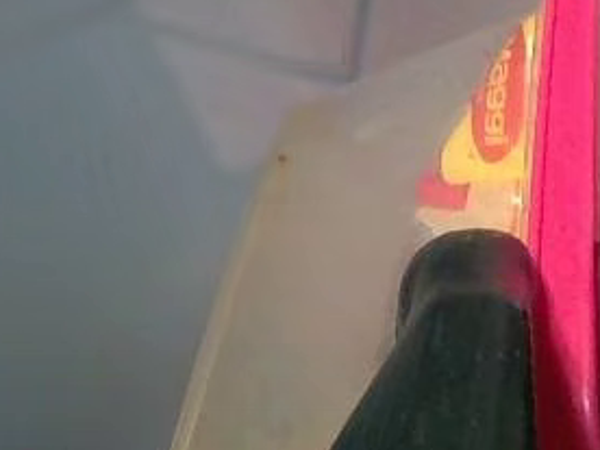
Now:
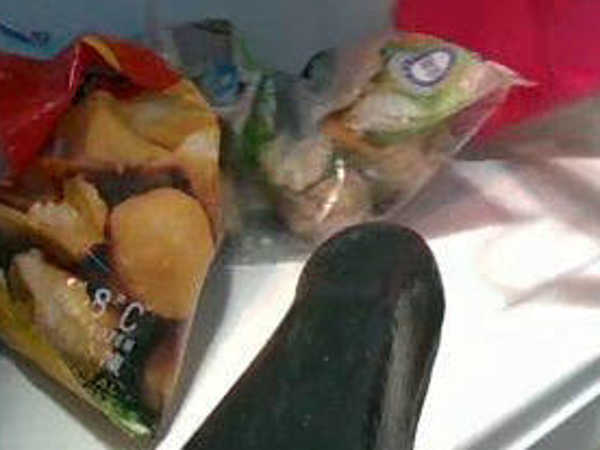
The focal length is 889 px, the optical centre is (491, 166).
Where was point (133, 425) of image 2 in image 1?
out of view
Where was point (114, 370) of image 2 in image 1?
out of view
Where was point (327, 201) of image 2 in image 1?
out of view
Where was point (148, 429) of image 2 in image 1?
out of view
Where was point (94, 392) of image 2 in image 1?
out of view
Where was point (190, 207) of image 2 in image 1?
out of view
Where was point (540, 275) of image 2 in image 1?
out of view
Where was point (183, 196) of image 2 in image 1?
out of view
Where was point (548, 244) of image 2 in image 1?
out of view
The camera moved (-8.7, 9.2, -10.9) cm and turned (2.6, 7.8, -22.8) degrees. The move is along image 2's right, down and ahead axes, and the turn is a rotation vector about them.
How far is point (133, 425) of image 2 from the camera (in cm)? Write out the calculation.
Same point in image 1: out of view, so can't triangulate
Depth by eye ≈ 18.1 cm
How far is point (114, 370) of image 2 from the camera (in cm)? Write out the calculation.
Same point in image 1: out of view, so can't triangulate
Depth by eye ≈ 18.5 cm
